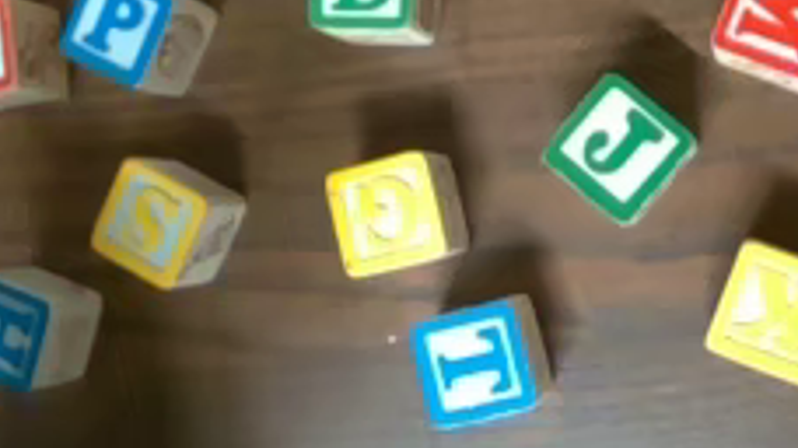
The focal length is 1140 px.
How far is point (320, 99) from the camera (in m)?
0.35
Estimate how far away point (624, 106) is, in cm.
29.9
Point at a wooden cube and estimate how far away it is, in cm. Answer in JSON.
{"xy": [166, 225], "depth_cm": 33.5}
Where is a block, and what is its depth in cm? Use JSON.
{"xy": [782, 306], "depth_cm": 29.1}
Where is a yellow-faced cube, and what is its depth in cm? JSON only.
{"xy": [393, 197], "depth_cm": 31.6}
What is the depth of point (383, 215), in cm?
31.7
